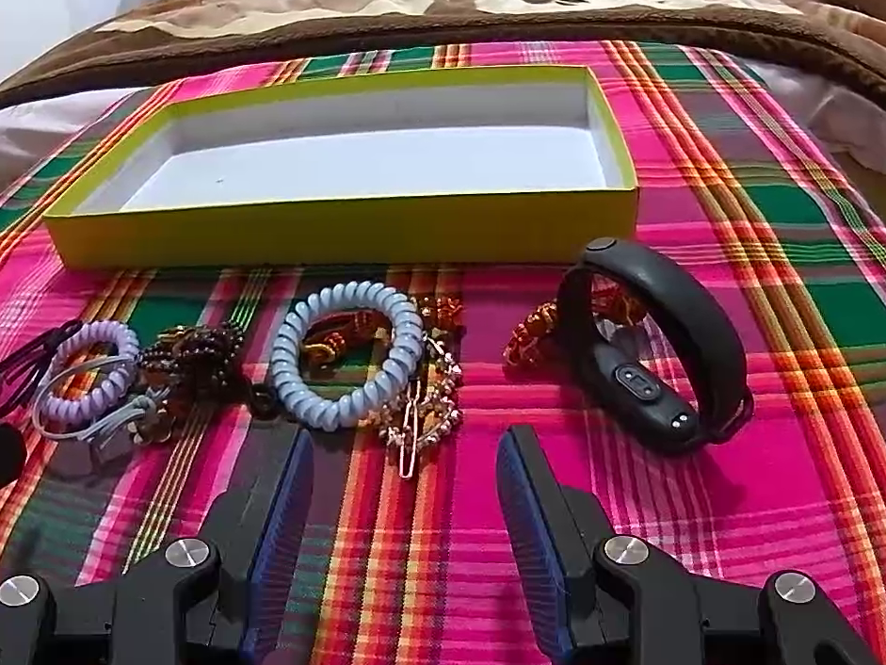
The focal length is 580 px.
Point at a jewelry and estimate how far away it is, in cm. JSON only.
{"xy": [360, 295], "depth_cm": 19.8}
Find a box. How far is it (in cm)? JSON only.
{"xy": [439, 163], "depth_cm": 29.8}
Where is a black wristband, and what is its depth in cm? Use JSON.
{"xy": [695, 324], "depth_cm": 12.6}
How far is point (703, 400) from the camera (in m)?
0.129
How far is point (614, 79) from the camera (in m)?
0.369
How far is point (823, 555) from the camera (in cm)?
11.4
